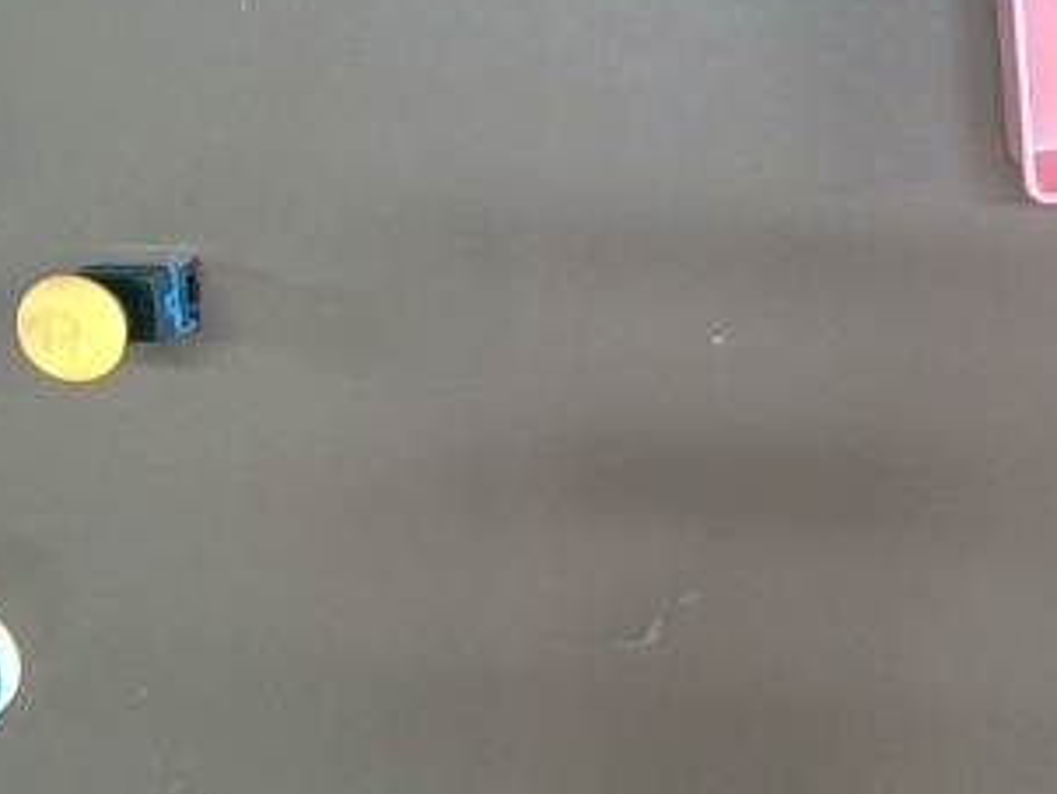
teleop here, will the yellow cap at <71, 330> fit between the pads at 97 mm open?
Yes

